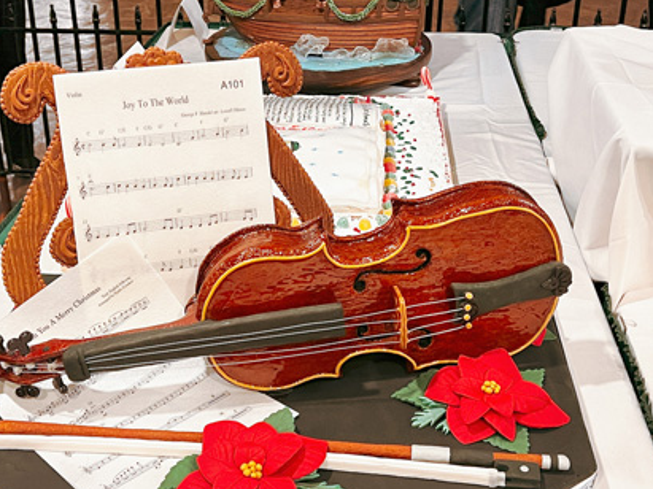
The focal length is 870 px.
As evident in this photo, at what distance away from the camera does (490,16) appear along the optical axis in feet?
8.78

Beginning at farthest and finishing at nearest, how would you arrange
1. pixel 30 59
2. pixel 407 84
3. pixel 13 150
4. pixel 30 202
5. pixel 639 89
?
pixel 30 59, pixel 13 150, pixel 407 84, pixel 639 89, pixel 30 202

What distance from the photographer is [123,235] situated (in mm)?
1023

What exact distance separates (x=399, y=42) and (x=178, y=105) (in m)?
1.00

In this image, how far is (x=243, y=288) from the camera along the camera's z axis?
0.93m

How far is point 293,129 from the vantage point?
167 centimetres

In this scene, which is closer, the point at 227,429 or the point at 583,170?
the point at 227,429

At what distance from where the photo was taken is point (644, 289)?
1.36m

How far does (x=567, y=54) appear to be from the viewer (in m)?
1.71

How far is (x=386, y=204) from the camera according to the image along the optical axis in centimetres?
149

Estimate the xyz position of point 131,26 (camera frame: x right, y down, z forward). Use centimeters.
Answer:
(-91, -102, 401)

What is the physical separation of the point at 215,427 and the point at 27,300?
297 millimetres

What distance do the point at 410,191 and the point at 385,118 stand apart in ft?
0.92

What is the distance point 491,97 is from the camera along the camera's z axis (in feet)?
6.39

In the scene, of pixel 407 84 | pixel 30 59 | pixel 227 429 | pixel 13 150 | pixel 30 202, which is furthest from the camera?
pixel 30 59

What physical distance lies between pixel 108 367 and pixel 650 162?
2.80 ft

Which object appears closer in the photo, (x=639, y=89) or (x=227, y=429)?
(x=227, y=429)

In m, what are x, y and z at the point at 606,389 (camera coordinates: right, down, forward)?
(0.35, 0.18, 1.11)

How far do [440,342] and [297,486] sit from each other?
9.7 inches

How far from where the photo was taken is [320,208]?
1136mm

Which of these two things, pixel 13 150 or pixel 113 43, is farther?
pixel 113 43

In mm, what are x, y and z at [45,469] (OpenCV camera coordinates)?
(-284, 227, 866)

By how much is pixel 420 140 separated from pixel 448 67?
0.49 metres
